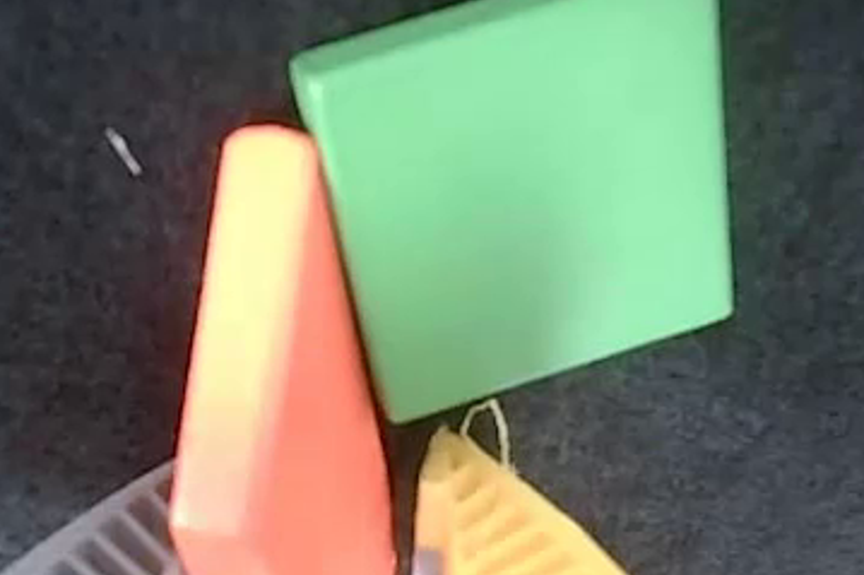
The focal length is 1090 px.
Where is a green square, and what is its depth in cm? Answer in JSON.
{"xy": [523, 140], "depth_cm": 10.8}
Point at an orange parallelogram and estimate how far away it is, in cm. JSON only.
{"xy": [282, 506], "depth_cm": 10.2}
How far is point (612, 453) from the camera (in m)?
0.145
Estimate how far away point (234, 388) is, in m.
0.099
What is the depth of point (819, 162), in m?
0.125
